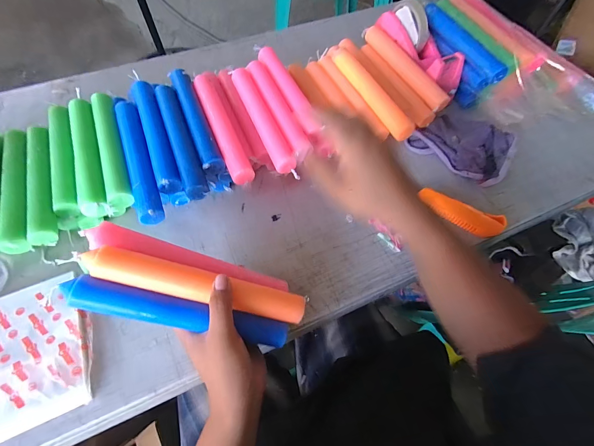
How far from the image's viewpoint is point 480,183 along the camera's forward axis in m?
0.453

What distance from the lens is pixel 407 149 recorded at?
488mm

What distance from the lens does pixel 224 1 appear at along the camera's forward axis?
225.1cm

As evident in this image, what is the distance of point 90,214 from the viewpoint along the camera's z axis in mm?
342

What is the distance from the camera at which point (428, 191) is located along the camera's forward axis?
41.7 centimetres

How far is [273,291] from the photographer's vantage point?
0.301m

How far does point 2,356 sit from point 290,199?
374 millimetres

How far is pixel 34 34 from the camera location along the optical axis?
6.073ft

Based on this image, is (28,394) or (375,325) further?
(375,325)

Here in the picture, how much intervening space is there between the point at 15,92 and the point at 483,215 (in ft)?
2.673

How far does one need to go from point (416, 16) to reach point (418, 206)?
15.36 inches

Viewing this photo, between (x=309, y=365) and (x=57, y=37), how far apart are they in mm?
2470

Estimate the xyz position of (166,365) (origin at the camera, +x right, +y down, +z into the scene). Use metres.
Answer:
(-0.144, 0.157, 0.325)

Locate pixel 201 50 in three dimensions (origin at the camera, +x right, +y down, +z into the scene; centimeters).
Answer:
(-19.3, -34.8, 59.8)

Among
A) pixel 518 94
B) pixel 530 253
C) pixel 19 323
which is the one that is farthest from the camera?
pixel 530 253

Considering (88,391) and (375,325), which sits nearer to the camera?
(88,391)

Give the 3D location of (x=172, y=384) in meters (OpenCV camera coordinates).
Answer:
(-0.135, 0.176, 0.321)

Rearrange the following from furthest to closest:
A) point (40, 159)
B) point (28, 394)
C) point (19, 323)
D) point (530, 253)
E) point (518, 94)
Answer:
1. point (530, 253)
2. point (518, 94)
3. point (40, 159)
4. point (19, 323)
5. point (28, 394)

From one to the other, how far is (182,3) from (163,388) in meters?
2.498

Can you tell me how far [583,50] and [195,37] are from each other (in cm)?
196.5

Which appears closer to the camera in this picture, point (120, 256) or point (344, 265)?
point (120, 256)

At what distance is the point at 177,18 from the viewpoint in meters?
1.774

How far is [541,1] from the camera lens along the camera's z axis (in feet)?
3.668
